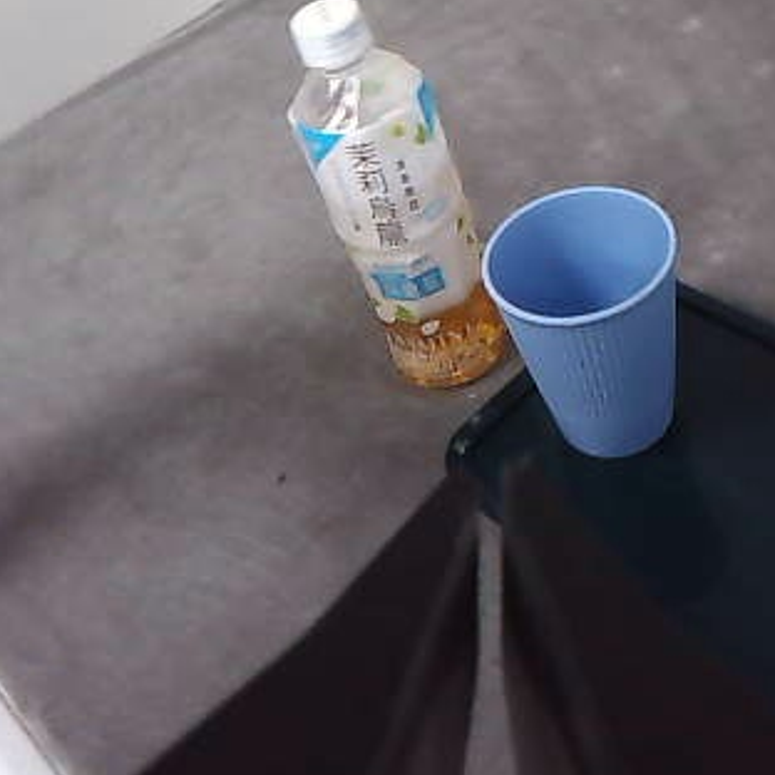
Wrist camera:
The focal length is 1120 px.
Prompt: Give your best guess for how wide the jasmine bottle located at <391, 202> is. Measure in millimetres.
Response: about 62 mm

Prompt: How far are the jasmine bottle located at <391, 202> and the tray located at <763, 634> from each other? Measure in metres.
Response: about 0.24 m

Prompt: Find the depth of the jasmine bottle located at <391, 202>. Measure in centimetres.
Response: about 50 cm

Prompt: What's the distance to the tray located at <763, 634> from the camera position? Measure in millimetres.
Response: about 440 mm

